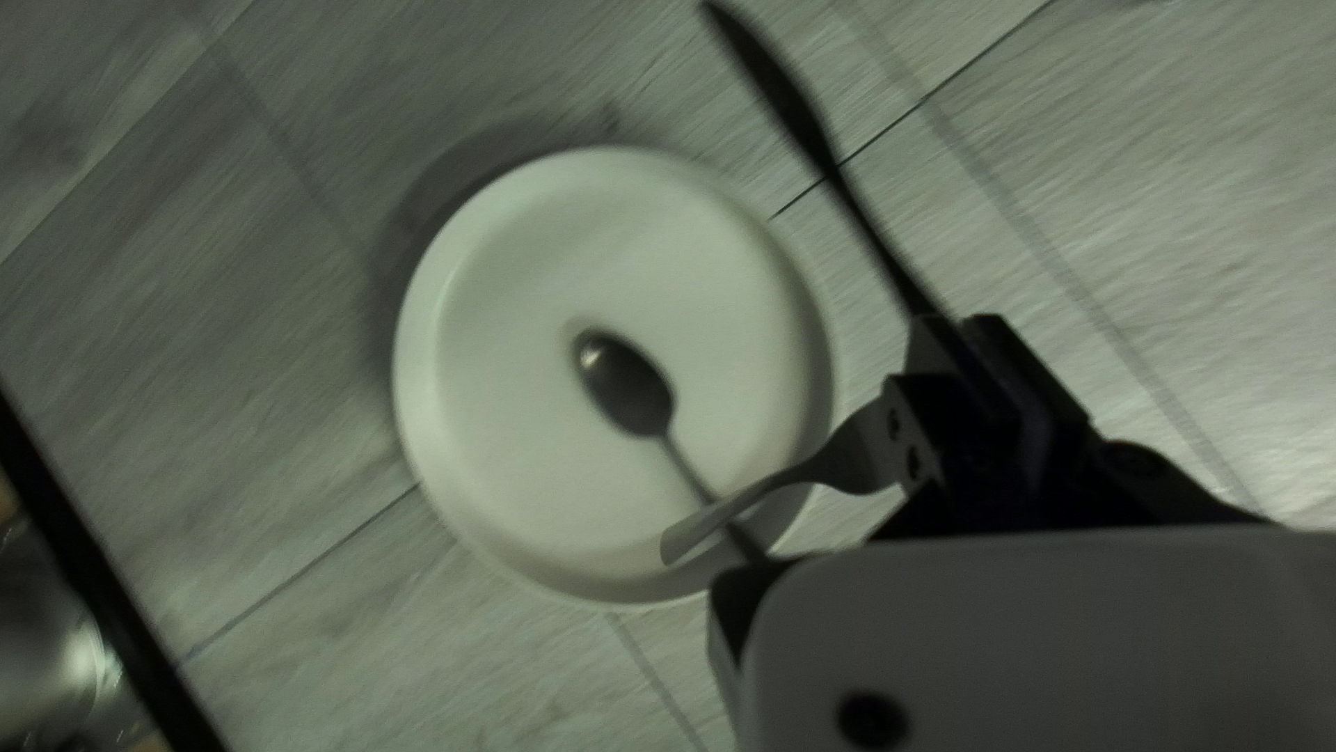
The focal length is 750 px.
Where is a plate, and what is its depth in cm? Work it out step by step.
Location: (609, 241)
Opposite edges: (479, 554), (731, 190)
Size in the image = sqrt((731 - 479)^2 + (554 - 190)^2) = 443 px
Physical size ≈ 24.8 cm
Depth = focal length * physical size / size in the image = 750 * 24.8 / 443 = 42.0 cm
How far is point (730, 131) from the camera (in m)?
0.405
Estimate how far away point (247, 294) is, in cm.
48.3
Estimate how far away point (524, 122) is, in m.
0.433
